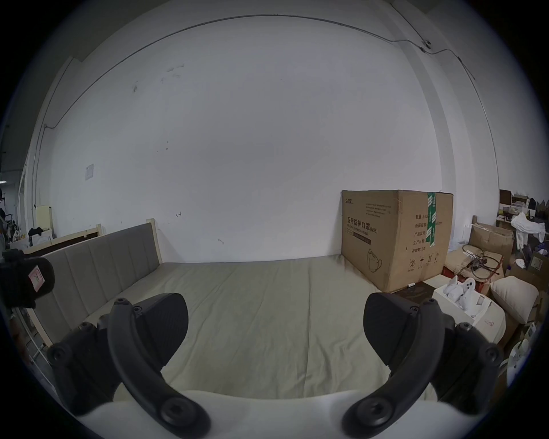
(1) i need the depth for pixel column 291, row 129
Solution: about 1065 millimetres
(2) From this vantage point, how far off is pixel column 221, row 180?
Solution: about 1100 millimetres
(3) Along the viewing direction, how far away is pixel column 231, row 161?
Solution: about 1084 millimetres
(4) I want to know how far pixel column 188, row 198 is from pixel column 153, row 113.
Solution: about 904 millimetres
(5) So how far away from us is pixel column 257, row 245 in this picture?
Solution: about 1175 millimetres
